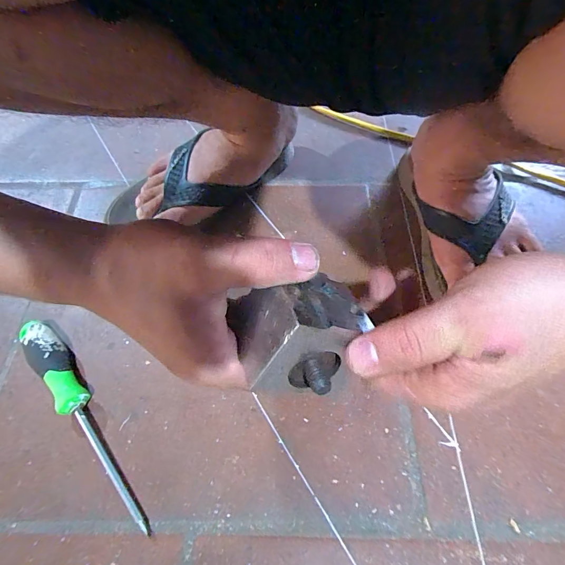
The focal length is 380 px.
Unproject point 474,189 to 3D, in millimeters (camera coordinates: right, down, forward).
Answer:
(205, -99, 401)

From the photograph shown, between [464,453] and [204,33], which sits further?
[464,453]

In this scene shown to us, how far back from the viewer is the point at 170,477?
0.33m

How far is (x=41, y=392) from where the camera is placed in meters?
0.38

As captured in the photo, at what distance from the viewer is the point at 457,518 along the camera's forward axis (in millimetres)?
309

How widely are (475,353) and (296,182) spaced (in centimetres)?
40.7

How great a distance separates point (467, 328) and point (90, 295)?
183mm

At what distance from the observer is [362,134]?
0.58 m

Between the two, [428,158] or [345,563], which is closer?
[345,563]

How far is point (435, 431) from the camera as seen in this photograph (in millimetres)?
344

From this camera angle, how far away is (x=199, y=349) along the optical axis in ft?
0.64

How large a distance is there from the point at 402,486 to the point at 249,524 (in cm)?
13.4

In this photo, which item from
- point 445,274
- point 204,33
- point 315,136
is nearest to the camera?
point 204,33

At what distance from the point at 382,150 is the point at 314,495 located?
0.46 metres

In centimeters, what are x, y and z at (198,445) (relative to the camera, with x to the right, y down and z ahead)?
(-7.7, 15.1, 34.8)

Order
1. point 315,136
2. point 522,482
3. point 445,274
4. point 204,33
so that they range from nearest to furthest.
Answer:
point 204,33 → point 522,482 → point 445,274 → point 315,136

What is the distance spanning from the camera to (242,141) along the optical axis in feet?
1.42

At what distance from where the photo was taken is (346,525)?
310 millimetres

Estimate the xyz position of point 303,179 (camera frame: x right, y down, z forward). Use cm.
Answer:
(3.0, -14.5, 53.1)

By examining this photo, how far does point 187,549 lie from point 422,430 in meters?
0.22

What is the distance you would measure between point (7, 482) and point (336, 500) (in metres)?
0.29

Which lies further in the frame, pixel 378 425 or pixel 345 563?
pixel 378 425

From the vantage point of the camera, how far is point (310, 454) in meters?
0.34
